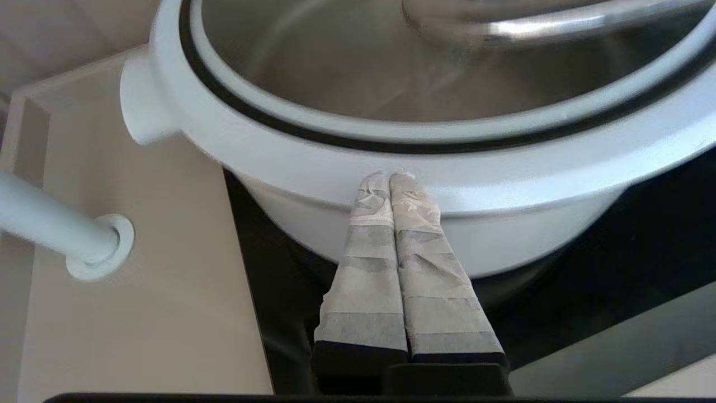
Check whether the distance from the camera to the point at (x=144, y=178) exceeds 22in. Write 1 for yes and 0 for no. 0
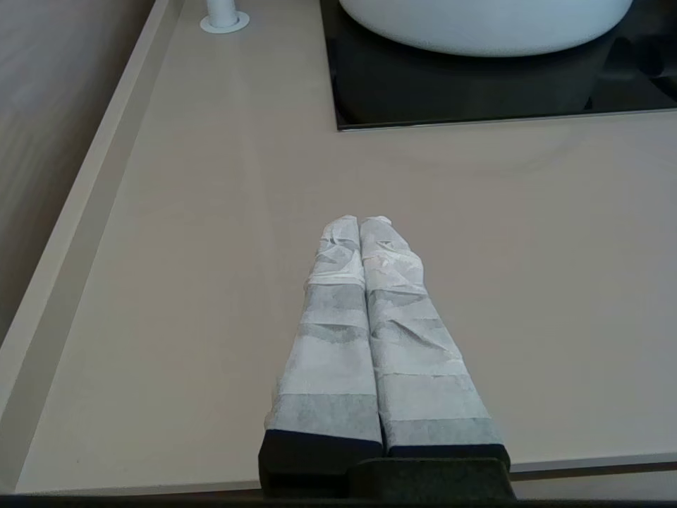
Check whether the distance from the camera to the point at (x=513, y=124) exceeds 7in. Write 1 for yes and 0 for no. 1
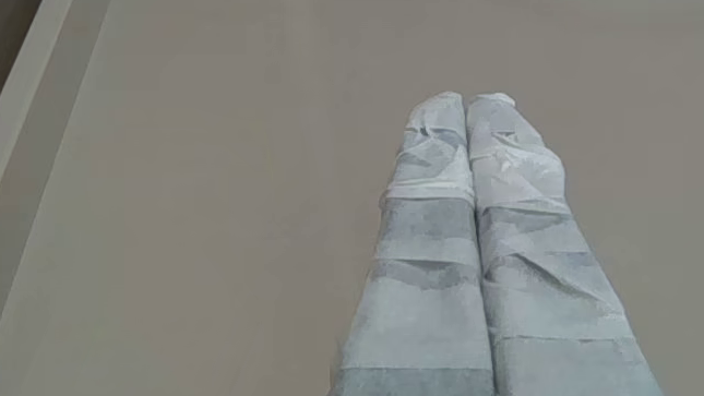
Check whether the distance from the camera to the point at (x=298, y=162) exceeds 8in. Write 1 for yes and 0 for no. 1
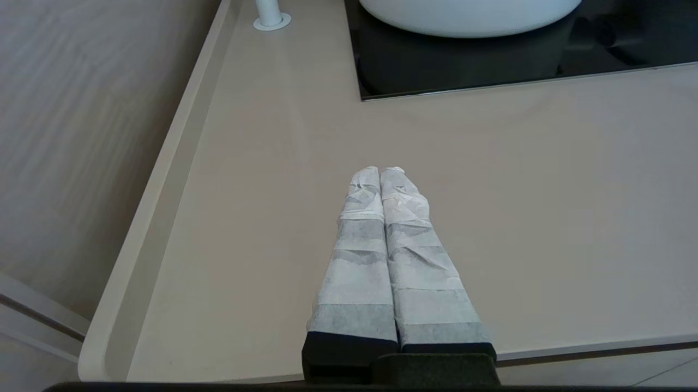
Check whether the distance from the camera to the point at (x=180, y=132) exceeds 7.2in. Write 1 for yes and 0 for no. 1
